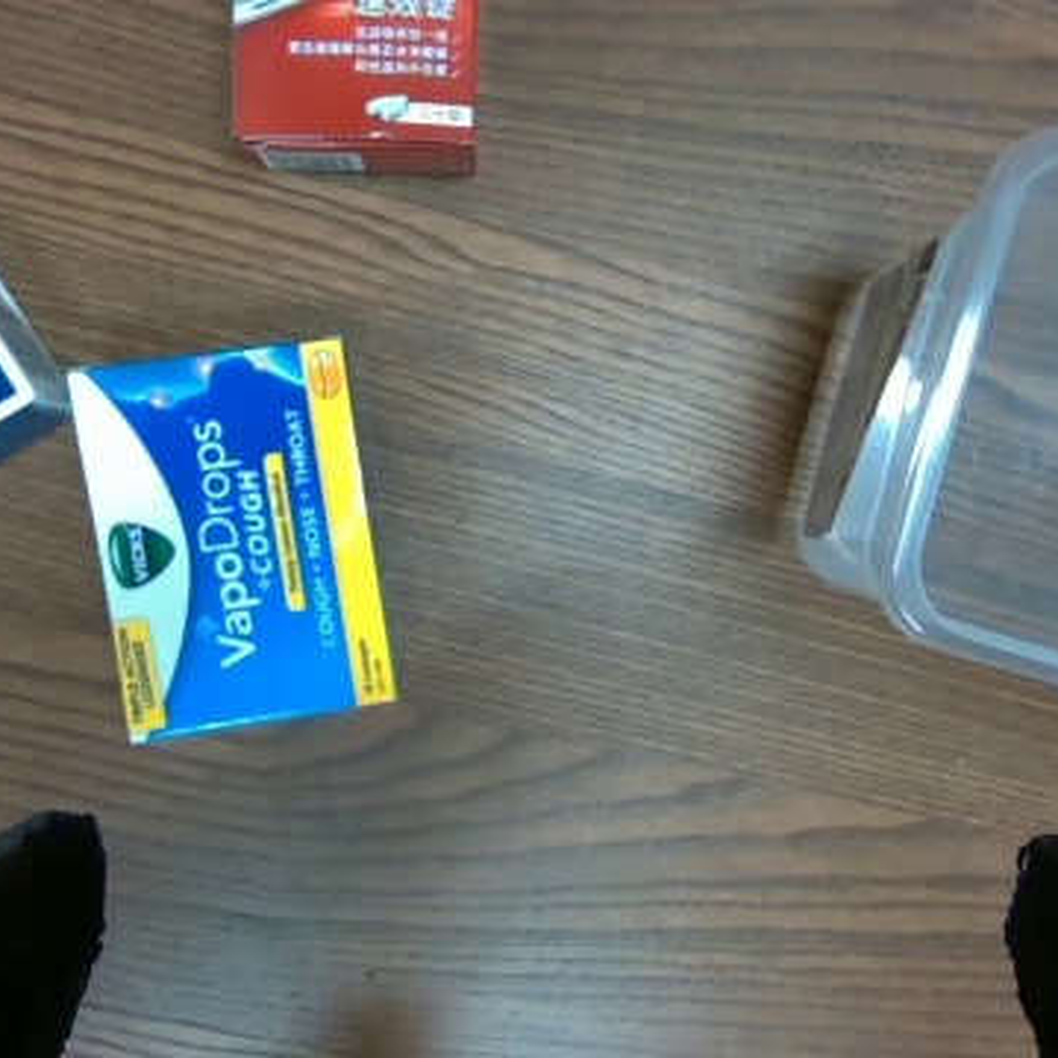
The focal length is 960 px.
[request] If the robot was trying to centre the blue-yellow box located at x=218, y=451, did its aim overshoot to the left? Answer in JSON.
[reply] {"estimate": "no"}
[request] Sweeping sideways from the photo's centre, which direction gets you to the blue-yellow box located at x=218, y=451 before you hit the edge, right or left? Answer in JSON.
[reply] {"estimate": "left"}
